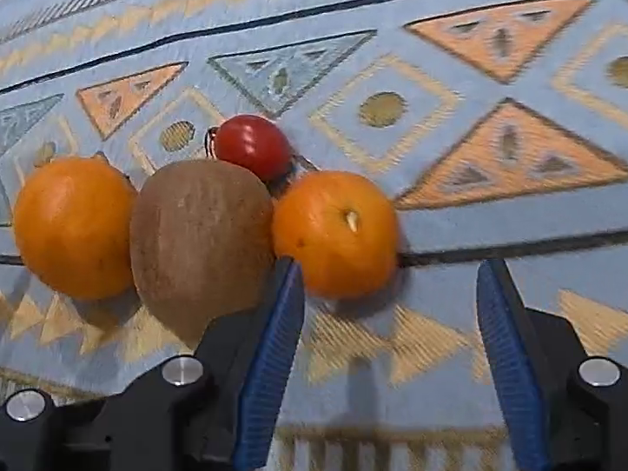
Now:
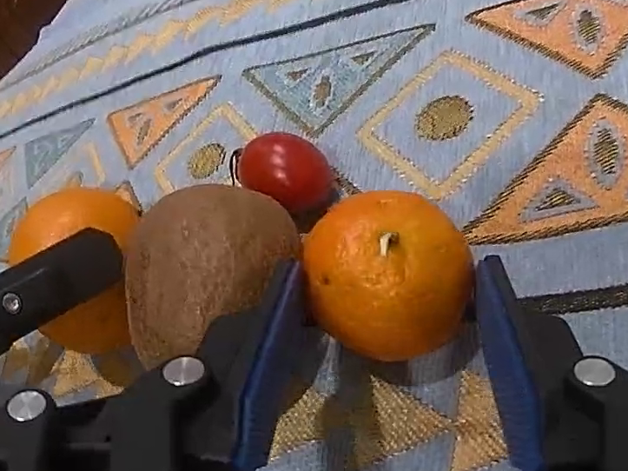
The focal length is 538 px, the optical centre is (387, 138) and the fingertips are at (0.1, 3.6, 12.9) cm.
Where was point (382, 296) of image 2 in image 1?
[343, 256]
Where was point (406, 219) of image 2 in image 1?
[357, 186]
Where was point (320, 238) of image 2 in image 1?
[295, 209]
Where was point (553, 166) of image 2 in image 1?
[467, 152]
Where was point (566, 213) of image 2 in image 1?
[476, 188]
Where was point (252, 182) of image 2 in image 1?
[226, 156]
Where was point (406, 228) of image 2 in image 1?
[359, 204]
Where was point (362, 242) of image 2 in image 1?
[328, 215]
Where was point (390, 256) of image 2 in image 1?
[356, 231]
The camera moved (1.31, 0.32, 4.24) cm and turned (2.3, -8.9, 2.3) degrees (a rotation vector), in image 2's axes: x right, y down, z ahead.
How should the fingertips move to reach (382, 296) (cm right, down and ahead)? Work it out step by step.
In image 1: (343, 256)
Lens distortion: small
With the camera's turn undone = (343, 256) rotated by (-2.3, 8.9, -2.3) degrees = (432, 279)
Parallax in x = 432 - 382 = 50 px
Pixels from centre = 432 - 387 = 45 px
Depth = (focal length * move right - pixels from centre * move ahead) / parallax = (538 * 1.31 - 45 * 4.24) / 50 = (704.78 - 190.8) / 50 = 513.98 / 50 = 10.3 cm
Right of the camera = (x - centre x) * depth / focal length = (382 - 387) * 10.3 / 538 = -0.1 cm
Down from the camera = (y - centre y) * depth / focal length = (296 - 138) * 10.3 / 538 = 3.0 cm
Offset = (right, down, depth) - fingertips = (-0.1, 3.0, 10.3) - (0.1, 3.6, 12.9) = (-0.2, -0.6, -2.6) cm
Between the fingers? maybe
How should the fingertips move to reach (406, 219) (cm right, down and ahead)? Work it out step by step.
In image 1: (357, 186)
Lens distortion: small
With the camera's turn undone = (357, 186) rotated by (-2.3, 8.9, -2.3) degrees = (443, 208)
Parallax in x = 443 - 406 = 37 px
Pixels from centre = 443 - 387 = 56 px
Depth = (focal length * move right - pixels from centre * move ahead) / parallax = (538 * 1.31 - 56 * 4.24) / 37 = (704.78 - 237.44) / 37 = 467.34 / 37 = 12.6 cm
Right of the camera = (x - centre x) * depth / focal length = (406 - 387) * 12.6 / 538 = 0.4 cm
Down from the camera = (y - centre y) * depth / focal length = (219 - 138) * 12.6 / 538 = 1.9 cm
Offset = (right, down, depth) - fingertips = (0.4, 1.9, 12.6) - (0.1, 3.6, 12.9) = (0.3, -1.7, -0.3) cm
Between the fingers? maybe
